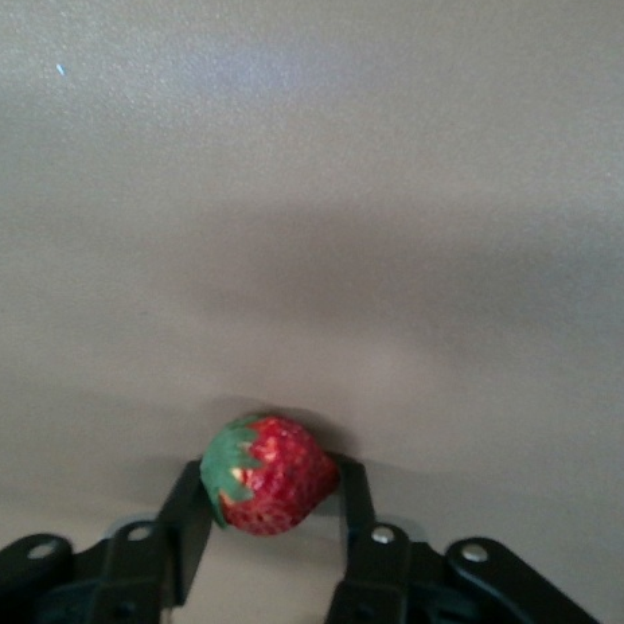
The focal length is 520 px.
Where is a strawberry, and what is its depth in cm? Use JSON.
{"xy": [270, 475], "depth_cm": 13.4}
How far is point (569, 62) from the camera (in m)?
0.125
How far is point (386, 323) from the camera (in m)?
0.143
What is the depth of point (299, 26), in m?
0.125
